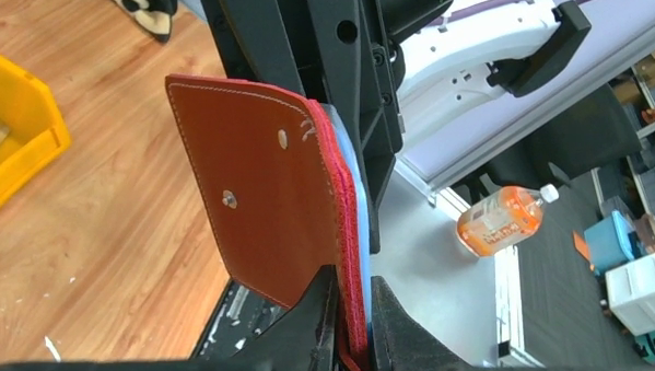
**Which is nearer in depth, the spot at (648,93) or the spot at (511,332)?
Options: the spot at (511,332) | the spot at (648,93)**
the spot at (511,332)

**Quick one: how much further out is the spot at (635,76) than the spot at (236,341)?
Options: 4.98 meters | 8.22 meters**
4.98 meters

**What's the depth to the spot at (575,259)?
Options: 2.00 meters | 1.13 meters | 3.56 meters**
3.56 meters

